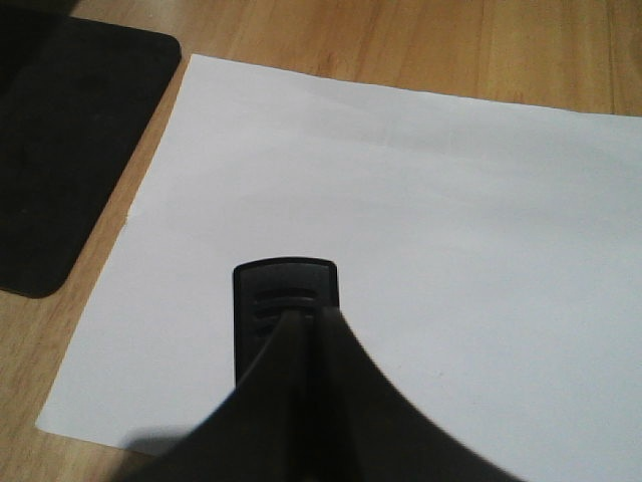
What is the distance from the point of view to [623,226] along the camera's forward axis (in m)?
0.242

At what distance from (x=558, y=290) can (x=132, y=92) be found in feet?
0.799

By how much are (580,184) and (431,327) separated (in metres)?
0.110

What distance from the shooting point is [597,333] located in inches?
8.63

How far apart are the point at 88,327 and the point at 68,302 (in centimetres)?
1.7

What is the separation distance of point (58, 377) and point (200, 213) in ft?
0.315

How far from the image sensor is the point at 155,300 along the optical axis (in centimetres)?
23.0

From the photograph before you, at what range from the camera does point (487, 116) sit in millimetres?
277

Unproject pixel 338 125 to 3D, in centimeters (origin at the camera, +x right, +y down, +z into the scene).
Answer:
(1.6, -5.4, 27.6)

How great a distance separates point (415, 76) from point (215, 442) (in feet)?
0.862

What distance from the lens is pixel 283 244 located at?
0.248 metres

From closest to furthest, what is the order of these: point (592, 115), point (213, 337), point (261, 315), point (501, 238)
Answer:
1. point (261, 315)
2. point (213, 337)
3. point (501, 238)
4. point (592, 115)

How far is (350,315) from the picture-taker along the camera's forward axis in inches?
9.12

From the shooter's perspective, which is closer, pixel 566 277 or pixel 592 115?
pixel 566 277

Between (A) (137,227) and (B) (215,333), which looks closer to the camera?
(B) (215,333)

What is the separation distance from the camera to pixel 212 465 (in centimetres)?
6.0

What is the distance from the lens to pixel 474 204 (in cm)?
25.3

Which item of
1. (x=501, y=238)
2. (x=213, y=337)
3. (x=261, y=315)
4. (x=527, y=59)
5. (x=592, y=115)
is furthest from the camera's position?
(x=527, y=59)

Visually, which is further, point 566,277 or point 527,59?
point 527,59

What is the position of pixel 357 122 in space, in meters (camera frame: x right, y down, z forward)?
(0.027, -0.055, 0.276)

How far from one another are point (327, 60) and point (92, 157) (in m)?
0.144

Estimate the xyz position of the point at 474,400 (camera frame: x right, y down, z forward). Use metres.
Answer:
(0.069, 0.075, 0.210)

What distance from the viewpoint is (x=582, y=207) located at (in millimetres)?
248
